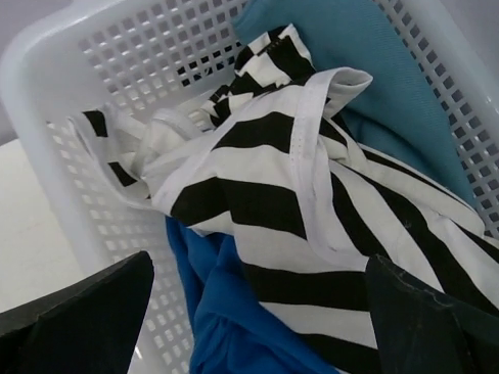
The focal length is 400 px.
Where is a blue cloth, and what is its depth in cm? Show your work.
Pixel: (398, 118)
Opposite edges: (346, 120), (406, 49)
Size in pixels = sqrt((406 - 346)^2 + (120 - 49)^2) = 93 px
Actual size: about 6.3 cm
Depth = focal length * actual size / size in pixels = 400 * 6.3 / 93 = 27.1 cm
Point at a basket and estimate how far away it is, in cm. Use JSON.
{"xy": [145, 43], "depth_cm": 27.7}
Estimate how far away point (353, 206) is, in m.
0.213
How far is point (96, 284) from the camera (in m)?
0.109
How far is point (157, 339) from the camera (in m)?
0.236
